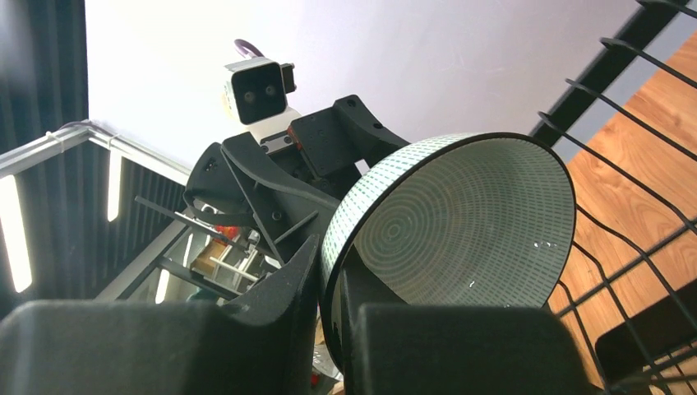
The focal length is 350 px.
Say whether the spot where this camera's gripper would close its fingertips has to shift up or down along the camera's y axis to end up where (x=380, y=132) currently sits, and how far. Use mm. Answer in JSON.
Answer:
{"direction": "up", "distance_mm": 65}

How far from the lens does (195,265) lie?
4.463m

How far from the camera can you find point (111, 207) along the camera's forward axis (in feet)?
11.388

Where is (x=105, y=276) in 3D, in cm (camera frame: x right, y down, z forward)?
(-264.0, 88.8, 385.5)

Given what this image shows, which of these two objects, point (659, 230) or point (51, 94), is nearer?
point (659, 230)

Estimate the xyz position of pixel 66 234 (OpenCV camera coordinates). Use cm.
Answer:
(-246.2, 35.0, 309.3)

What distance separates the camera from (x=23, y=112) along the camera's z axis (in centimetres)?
221.2

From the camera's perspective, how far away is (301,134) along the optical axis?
270 millimetres

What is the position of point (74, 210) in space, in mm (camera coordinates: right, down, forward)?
(-2369, 130, 3058)

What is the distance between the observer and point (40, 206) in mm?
2736

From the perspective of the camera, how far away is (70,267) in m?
3.297

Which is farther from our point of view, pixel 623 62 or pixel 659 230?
pixel 659 230

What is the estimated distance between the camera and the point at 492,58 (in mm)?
595

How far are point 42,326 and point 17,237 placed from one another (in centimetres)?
330.2

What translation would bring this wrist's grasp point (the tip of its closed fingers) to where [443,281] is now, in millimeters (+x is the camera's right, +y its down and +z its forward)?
(55, 24, 29)

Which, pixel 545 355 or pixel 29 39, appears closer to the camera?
pixel 545 355

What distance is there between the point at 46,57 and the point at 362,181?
115.33 inches

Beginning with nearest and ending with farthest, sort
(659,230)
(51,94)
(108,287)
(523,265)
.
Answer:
(523,265) < (659,230) < (51,94) < (108,287)

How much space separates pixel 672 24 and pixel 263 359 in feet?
2.391

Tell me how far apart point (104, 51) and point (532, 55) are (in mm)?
848

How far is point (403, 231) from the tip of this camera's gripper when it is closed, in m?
0.040

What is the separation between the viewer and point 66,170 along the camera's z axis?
2.823 meters

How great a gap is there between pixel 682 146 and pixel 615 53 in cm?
32.8

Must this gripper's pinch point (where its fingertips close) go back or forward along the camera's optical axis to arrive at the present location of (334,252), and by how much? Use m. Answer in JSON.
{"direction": "back", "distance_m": 0.041}

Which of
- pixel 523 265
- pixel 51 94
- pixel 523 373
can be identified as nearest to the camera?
pixel 523 373

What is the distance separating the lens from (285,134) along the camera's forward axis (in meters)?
0.278

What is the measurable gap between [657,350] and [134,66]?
947mm
